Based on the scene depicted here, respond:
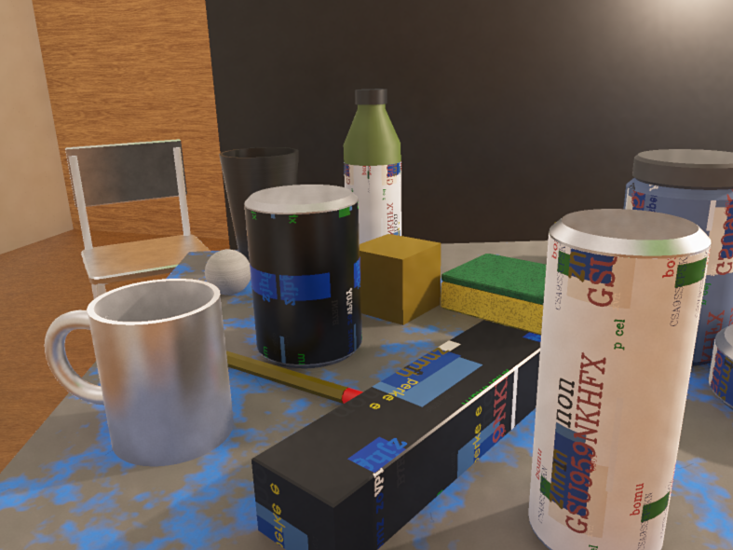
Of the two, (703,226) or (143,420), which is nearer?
(143,420)

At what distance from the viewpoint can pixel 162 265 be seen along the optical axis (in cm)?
219.8

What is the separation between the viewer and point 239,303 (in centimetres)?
52.6

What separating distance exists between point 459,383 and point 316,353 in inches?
4.83

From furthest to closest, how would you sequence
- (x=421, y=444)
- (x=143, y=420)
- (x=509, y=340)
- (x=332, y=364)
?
(x=332, y=364) > (x=509, y=340) > (x=143, y=420) > (x=421, y=444)

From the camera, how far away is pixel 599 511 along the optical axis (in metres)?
0.23

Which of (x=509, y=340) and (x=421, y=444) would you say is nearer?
(x=421, y=444)

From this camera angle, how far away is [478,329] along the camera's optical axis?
37.1 cm

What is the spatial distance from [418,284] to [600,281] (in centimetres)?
27.8

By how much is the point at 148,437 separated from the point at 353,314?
155 mm

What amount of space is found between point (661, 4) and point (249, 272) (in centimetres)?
71.0

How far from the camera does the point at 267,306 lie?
0.40 meters

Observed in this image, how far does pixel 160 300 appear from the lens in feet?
1.15

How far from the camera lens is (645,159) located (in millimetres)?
384

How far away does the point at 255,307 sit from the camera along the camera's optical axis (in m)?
0.41

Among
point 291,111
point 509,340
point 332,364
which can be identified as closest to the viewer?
point 509,340

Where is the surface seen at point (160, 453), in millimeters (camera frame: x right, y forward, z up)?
(-103, 311, -89)

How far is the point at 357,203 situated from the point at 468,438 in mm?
171

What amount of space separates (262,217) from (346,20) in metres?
0.57

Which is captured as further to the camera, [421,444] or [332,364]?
[332,364]

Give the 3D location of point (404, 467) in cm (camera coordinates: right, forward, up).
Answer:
(1.6, 25.9, -8.0)

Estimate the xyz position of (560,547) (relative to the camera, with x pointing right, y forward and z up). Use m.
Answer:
(0.076, 0.244, -0.107)

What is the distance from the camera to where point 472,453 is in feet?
1.00
